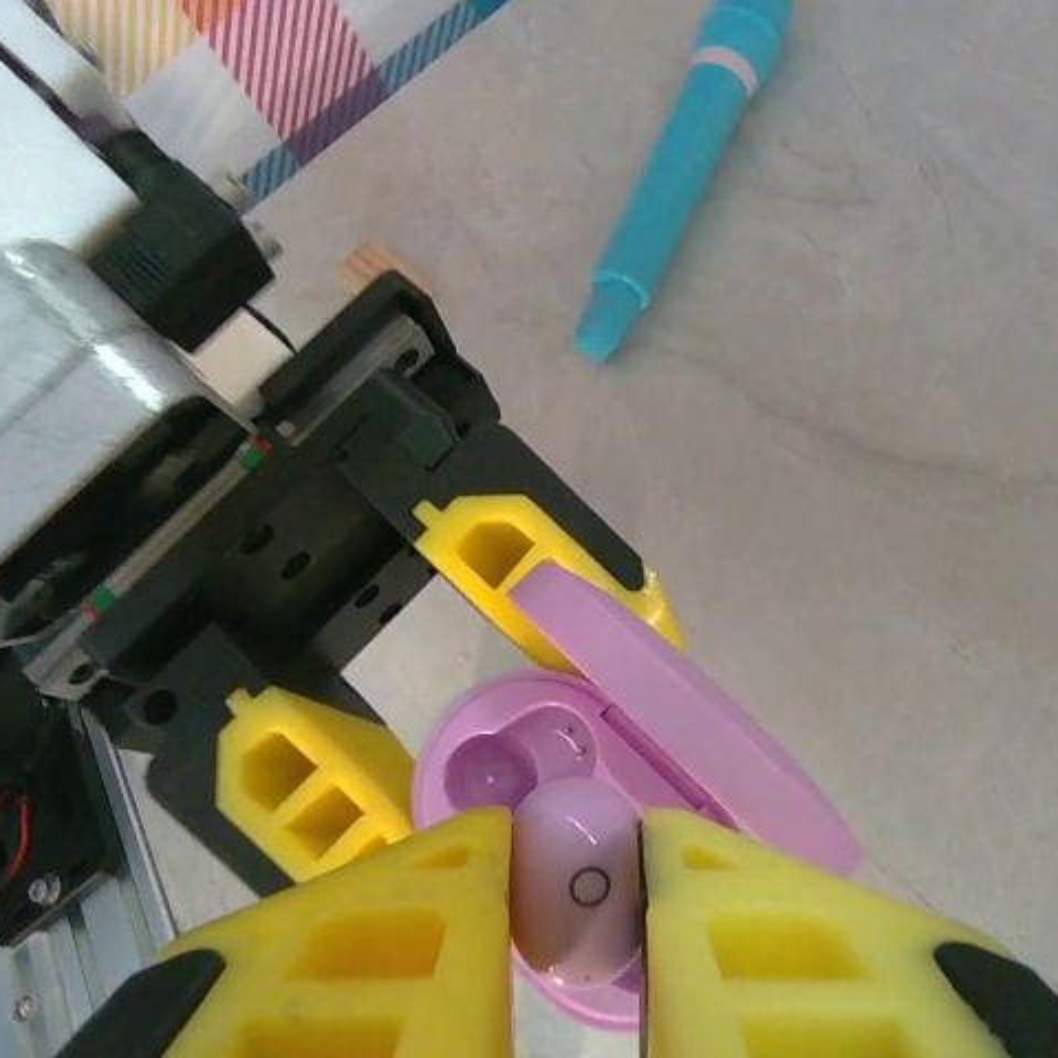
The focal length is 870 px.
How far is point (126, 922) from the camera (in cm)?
39.3
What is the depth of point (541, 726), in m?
0.140
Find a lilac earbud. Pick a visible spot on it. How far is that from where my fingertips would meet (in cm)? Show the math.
Where the fingertips would meet: pixel (576, 858), depth ≈ 9.3 cm
Lilac earbud: pixel (576, 876), depth ≈ 8.4 cm
Ahead = object depth − fingertip depth = 8.4 − 9.3 = -0.9 cm
Right of the fingertips ≈ 0.0 cm
Down from the fingertips ≈ -0.2 cm
Distance = √(ahead² + right² + down²) = √((-0.9)² + 0.0² + (-0.2)²) = 0.9 cm
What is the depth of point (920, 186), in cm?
41.6
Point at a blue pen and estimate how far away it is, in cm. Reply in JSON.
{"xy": [752, 45], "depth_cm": 44.6}
